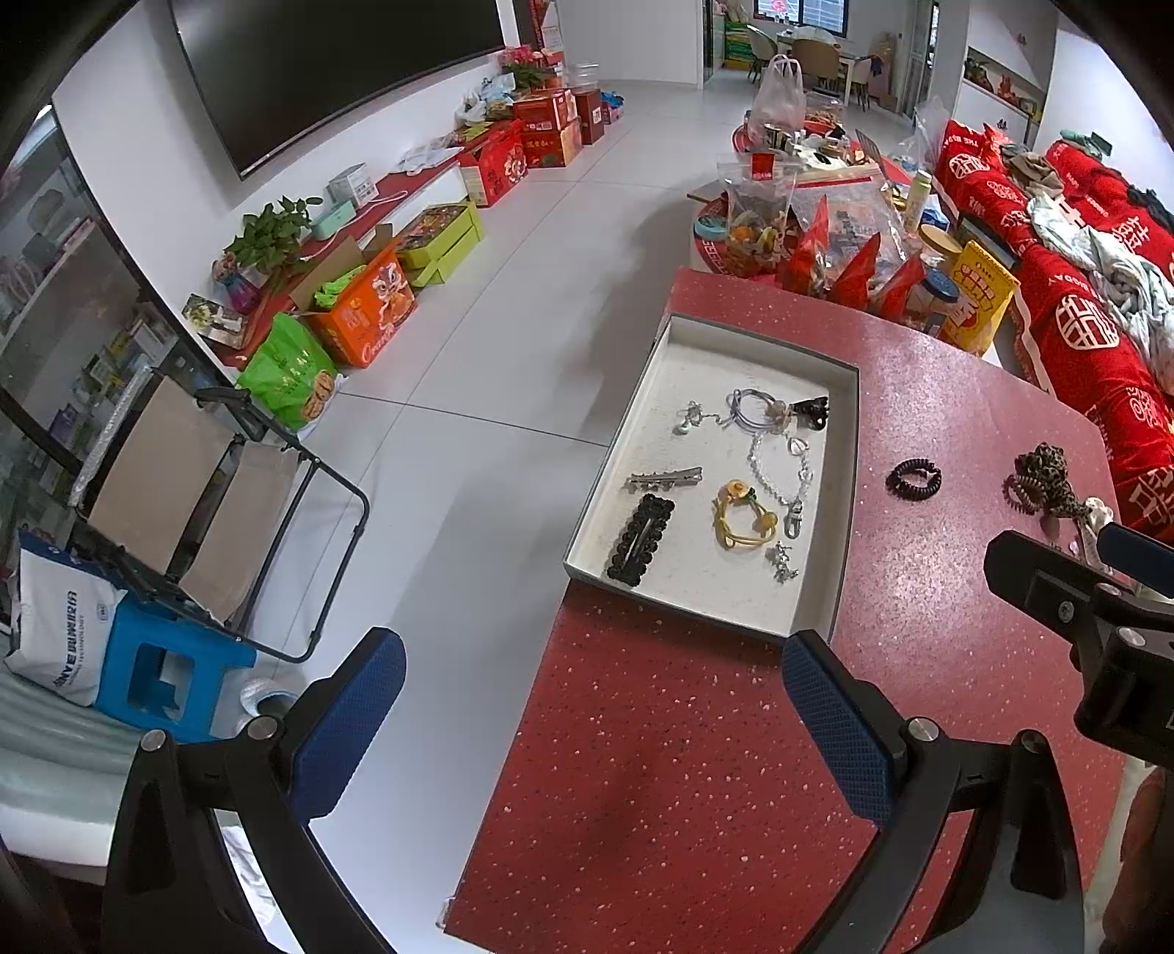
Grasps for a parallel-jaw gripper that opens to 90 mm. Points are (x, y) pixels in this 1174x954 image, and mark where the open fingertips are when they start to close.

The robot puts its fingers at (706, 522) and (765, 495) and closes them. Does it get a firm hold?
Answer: Yes

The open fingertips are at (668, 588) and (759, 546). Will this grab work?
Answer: No

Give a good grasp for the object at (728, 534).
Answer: [[718, 474], [761, 564]]

